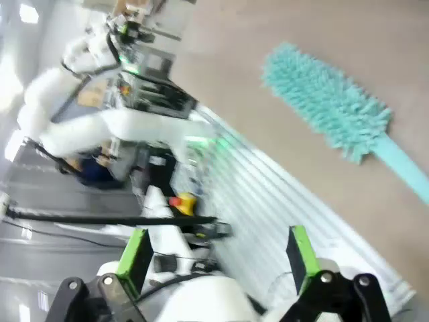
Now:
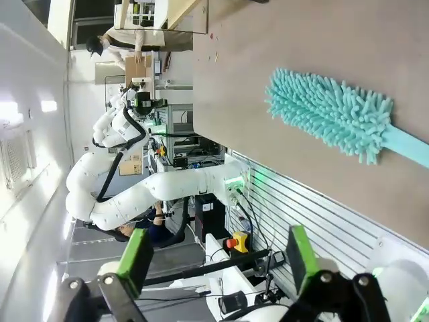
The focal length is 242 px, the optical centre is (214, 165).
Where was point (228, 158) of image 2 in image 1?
[195, 116]
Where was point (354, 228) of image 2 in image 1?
[307, 221]
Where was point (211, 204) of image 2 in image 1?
[159, 158]
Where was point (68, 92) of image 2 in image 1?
[52, 10]
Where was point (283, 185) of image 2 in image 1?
[246, 158]
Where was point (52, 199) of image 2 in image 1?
[4, 113]
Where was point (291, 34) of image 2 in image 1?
[313, 16]
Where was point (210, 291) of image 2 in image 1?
hidden
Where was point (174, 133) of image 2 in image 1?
[144, 76]
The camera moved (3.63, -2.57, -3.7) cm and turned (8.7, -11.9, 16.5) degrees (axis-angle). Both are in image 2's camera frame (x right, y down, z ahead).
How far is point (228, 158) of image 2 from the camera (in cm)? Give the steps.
Same point in image 1: (195, 116)
Lens distortion: small
Without the rotation = (195, 116) rotated by (-8.7, 11.9, -16.5) degrees = (237, 153)
Parallax in x = 237 - 228 = 9 px, too small to triangulate
Depth by eye ≈ 111.5 cm
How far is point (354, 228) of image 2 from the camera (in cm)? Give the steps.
Same point in image 1: (307, 221)
Lens distortion: too large to triangulate
Depth by eye ≈ 51.6 cm
